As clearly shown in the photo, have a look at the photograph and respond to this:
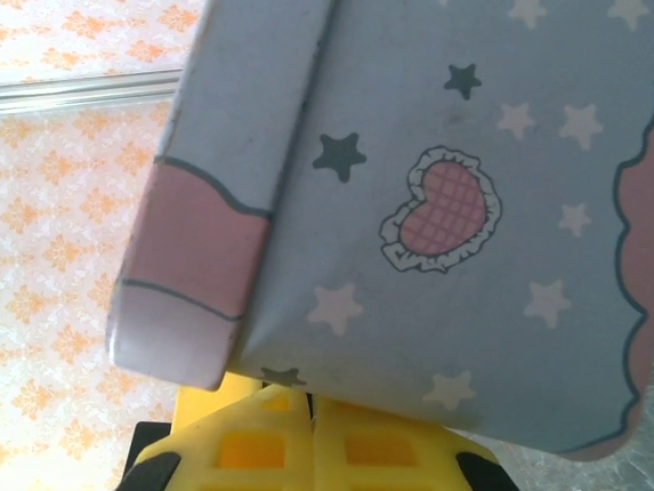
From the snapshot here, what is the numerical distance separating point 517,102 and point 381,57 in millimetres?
21

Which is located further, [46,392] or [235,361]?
[46,392]

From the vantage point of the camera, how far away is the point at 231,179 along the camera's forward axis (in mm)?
62

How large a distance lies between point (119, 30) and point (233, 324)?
688 millimetres

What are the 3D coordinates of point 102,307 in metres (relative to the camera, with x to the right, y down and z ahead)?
(-0.354, 0.098, 0.693)

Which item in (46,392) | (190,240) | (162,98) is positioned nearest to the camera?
(190,240)

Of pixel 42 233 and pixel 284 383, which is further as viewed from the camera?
pixel 42 233

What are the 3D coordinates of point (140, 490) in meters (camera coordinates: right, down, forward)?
(-0.024, 0.031, 0.057)

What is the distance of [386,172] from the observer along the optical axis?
0.065m

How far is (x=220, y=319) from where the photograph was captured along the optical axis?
63mm

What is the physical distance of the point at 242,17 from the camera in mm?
62

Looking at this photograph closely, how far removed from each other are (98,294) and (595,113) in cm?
75.1

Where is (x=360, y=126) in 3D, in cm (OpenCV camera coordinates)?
(0.5, -1.7, 6.5)

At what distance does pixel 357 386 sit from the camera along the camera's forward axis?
69 millimetres

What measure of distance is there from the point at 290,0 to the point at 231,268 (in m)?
0.039

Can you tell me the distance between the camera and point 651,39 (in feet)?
0.227

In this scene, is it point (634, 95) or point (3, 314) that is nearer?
point (634, 95)

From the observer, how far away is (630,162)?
6.9 centimetres

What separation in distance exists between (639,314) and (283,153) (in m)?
0.059

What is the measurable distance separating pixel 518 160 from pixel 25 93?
84.1 cm

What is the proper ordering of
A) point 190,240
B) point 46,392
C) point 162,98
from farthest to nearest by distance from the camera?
point 162,98 > point 46,392 > point 190,240

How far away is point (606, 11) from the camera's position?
6.9 cm

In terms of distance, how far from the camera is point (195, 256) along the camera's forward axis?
0.062 m
